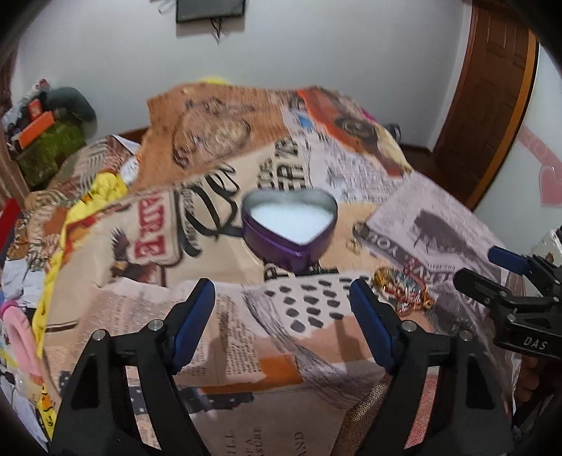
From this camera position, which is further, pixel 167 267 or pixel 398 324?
pixel 167 267

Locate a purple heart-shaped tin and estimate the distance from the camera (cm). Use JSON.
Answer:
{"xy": [290, 228], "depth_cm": 20.6}

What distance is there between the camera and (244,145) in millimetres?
491

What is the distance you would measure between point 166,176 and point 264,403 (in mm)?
497

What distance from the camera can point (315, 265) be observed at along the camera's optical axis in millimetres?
200

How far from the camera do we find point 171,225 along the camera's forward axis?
232mm

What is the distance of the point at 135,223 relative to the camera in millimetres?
227

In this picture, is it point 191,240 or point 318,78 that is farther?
point 318,78

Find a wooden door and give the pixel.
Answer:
(491, 88)

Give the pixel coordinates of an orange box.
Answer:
(36, 129)

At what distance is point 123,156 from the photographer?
2.230 ft

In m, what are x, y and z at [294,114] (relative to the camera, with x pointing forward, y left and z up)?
(0.563, -0.037, 0.320)

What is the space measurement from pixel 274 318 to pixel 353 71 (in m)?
1.645

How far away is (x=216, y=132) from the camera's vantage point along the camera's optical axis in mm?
509

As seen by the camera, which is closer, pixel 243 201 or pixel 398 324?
pixel 398 324

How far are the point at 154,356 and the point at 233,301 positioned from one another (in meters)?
0.112

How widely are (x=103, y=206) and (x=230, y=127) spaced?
0.374 meters

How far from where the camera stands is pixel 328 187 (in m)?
0.302

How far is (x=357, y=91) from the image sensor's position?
4.317ft

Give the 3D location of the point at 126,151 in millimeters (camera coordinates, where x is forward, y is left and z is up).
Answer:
(687, 642, 312)
